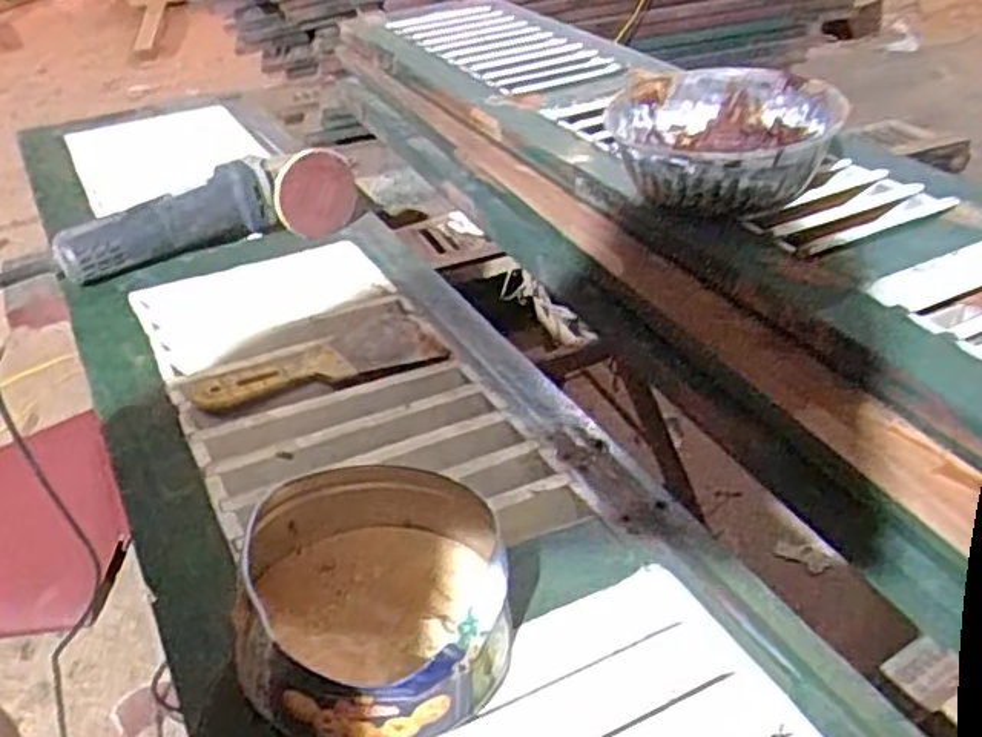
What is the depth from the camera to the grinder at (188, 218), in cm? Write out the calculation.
Opposite edges: (51, 245), (357, 183)
True span across the line of sight ≈ 31.2 cm
Apparent span = sqrt((357 - 51)^2 + (245 - 183)^2) = 312 px
Focal length ≈ 920 px
Distance from the camera = focal length * true span / apparent span = 920 * 31.2 / 312 = 92.0 cm
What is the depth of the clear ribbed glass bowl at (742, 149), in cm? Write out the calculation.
Opposite edges: (604, 112), (849, 112)
True span across the line of sight ≈ 24.0 cm
Apparent span = 849 - 604 = 245 px
Distance from the camera = focal length * true span / apparent span = 920 * 24.0 / 245 = 90.1 cm
